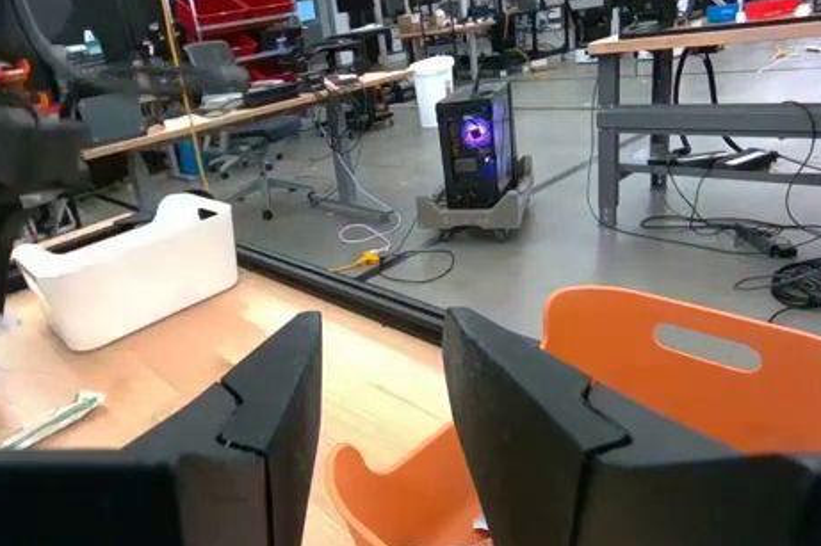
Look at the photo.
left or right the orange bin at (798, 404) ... Right.
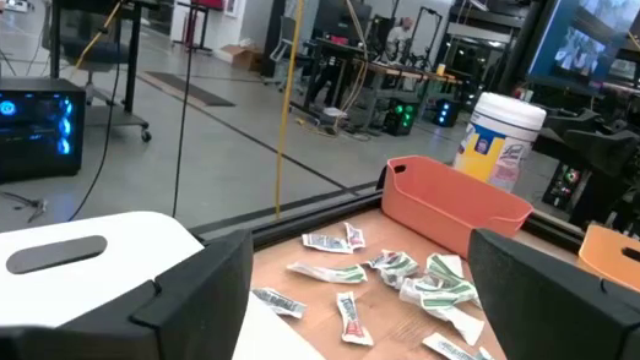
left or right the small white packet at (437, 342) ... Right.
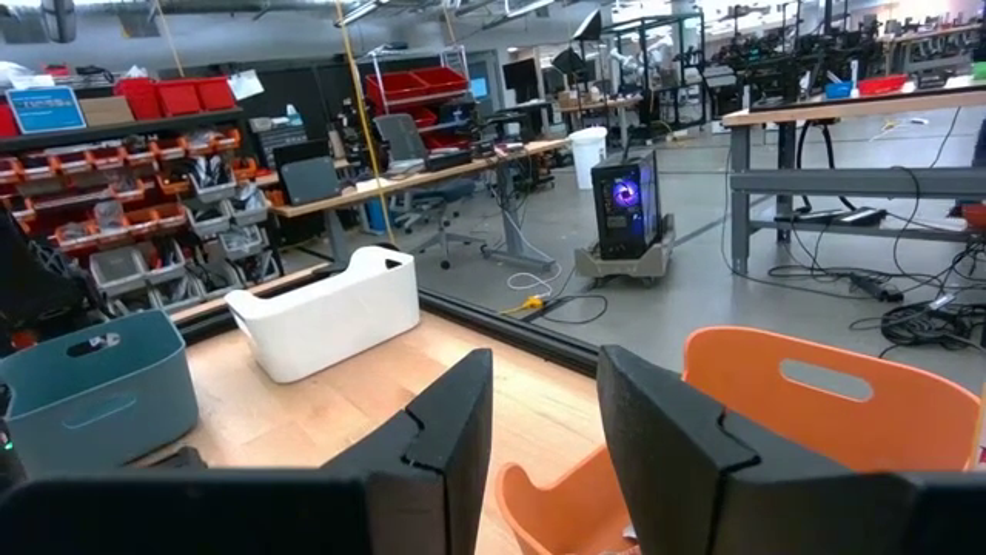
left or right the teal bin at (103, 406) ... Left.
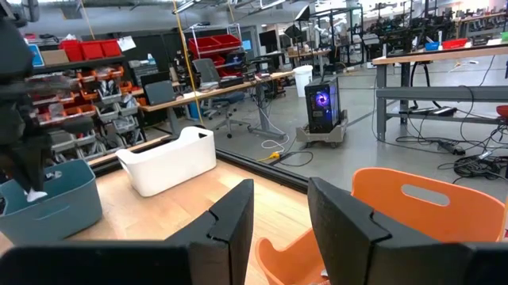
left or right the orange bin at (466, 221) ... Right.
